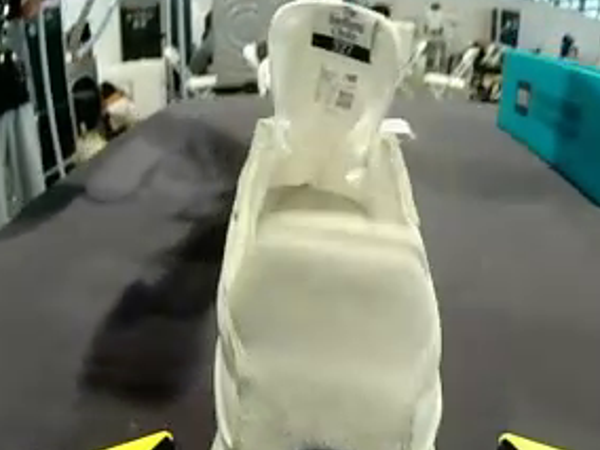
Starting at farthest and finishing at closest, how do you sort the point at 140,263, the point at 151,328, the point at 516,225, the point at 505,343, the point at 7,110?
the point at 7,110, the point at 516,225, the point at 140,263, the point at 151,328, the point at 505,343

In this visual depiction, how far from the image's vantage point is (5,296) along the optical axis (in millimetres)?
284

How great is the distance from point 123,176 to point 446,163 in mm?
386

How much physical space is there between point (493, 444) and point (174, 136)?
2.020ft

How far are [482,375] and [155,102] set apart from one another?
446.6 cm

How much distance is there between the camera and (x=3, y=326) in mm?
252

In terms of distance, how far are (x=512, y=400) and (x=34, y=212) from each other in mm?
470

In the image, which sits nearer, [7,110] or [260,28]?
[7,110]

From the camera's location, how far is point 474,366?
213 millimetres

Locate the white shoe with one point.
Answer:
(326, 311)

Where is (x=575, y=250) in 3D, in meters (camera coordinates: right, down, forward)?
(0.229, 0.016, 0.320)

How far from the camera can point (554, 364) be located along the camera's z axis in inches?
8.20

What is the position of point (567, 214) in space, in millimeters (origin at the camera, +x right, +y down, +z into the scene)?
(262, -17, 383)

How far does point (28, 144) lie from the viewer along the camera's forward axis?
1.357 m

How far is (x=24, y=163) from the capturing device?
4.455ft

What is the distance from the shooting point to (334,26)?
0.204m

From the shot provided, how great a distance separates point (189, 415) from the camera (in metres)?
0.191

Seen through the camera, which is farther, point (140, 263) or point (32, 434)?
point (140, 263)
